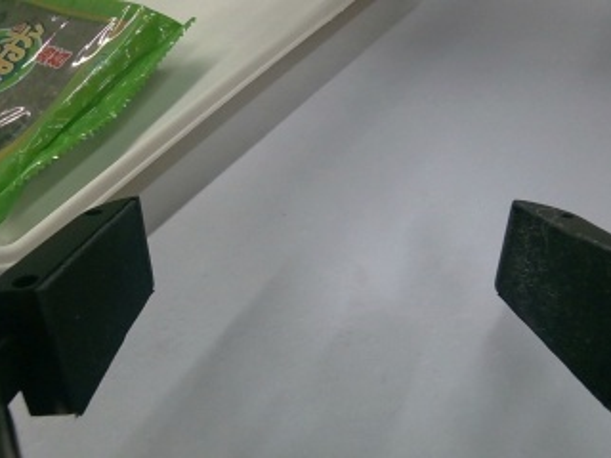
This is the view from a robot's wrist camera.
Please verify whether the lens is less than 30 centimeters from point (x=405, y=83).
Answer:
yes
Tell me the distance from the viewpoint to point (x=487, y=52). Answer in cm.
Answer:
18.5 centimeters
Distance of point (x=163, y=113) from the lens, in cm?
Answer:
18.0 centimeters
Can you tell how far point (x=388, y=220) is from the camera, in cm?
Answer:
14.6 centimeters
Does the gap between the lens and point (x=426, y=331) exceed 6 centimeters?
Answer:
yes
